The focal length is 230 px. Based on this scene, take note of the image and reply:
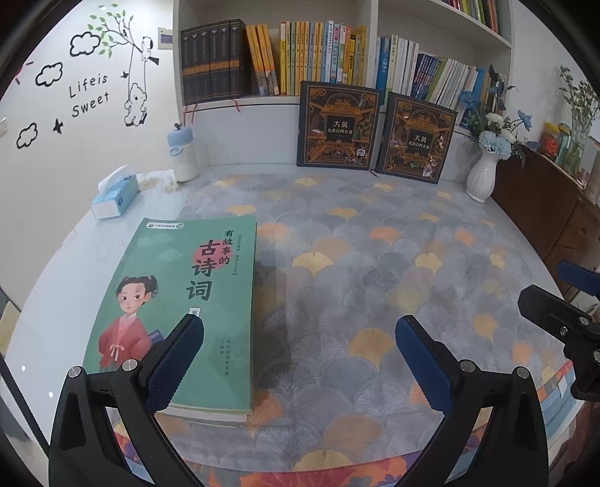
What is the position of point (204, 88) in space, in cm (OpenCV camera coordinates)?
(-24.7, -42.6, 46.1)

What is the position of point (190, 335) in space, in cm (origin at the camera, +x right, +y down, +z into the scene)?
(-5.1, 4.1, 9.5)

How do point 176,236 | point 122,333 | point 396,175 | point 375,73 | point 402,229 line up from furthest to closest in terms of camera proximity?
1. point 396,175
2. point 375,73
3. point 402,229
4. point 176,236
5. point 122,333

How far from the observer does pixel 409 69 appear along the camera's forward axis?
1.437 ft

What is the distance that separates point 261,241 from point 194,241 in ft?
0.398

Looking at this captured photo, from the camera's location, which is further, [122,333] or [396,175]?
[396,175]

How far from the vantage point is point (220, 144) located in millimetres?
561

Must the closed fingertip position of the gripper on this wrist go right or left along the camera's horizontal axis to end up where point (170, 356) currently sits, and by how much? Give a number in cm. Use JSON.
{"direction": "left", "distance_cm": 5.1}

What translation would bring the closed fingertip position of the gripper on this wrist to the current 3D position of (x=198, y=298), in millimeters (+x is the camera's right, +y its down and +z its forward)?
(-93, 11, 69)

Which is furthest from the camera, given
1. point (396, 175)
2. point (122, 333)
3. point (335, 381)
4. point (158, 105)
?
point (158, 105)

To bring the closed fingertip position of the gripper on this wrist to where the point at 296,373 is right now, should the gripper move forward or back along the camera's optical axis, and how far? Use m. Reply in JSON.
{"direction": "forward", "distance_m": 0.081}

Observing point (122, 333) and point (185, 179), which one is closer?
point (122, 333)

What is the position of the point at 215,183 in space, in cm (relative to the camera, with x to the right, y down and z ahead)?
(-19.9, -15.9, 51.7)

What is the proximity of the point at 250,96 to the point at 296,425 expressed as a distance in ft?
2.206

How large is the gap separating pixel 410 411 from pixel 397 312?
0.129 metres

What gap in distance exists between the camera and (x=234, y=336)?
0.175 meters

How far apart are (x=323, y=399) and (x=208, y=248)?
0.203 meters

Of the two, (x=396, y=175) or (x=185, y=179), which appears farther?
(x=396, y=175)

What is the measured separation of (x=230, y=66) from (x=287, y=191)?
0.376 meters

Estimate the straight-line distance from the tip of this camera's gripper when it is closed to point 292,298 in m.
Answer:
0.153

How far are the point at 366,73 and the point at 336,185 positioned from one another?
320 millimetres

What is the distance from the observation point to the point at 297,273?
1.022 feet

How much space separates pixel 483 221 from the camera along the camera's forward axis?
445 millimetres

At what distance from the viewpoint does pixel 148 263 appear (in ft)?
0.724

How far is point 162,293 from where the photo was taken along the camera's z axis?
0.198m

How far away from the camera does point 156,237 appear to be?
0.252m

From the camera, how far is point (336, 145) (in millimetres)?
552
